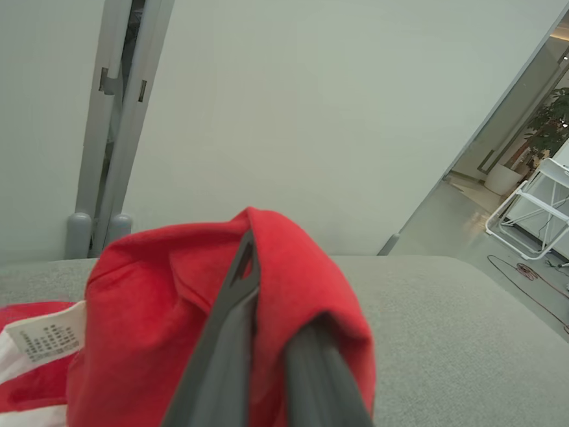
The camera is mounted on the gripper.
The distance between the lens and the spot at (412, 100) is 30.8 inches.
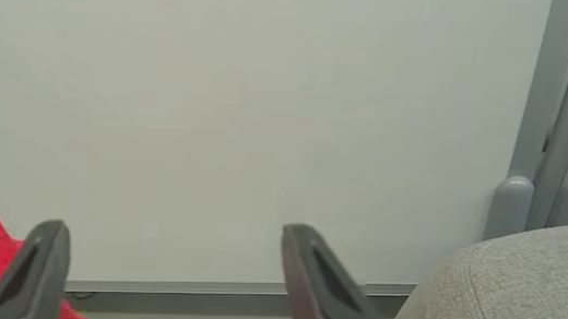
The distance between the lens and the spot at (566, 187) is 25.9 inches.
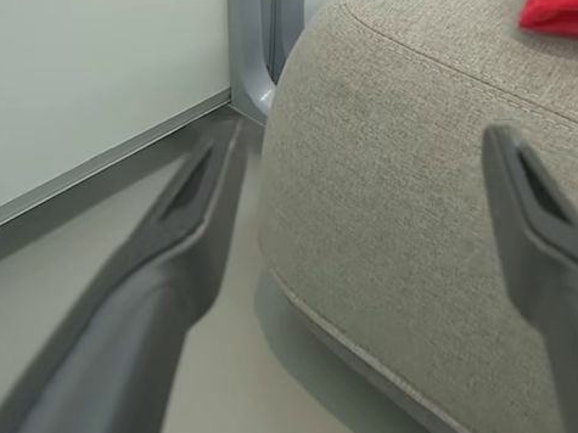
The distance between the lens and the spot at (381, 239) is 13.2 inches.
